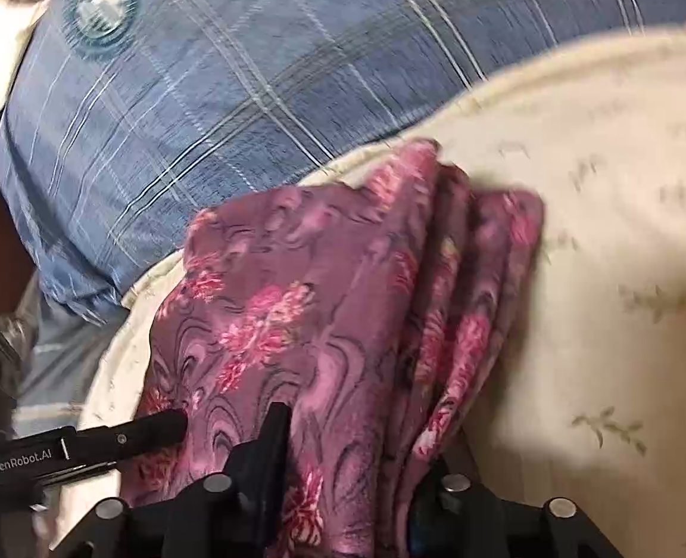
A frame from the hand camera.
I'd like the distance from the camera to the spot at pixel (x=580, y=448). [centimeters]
8.3 centimeters
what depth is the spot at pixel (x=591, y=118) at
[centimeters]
15.2 centimeters
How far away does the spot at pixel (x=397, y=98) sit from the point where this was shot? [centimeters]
24.7 centimeters
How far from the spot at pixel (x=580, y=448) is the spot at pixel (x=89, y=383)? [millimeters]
572 millimeters
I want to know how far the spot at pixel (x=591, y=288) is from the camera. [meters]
0.109 meters
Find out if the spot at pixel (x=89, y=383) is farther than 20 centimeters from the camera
yes
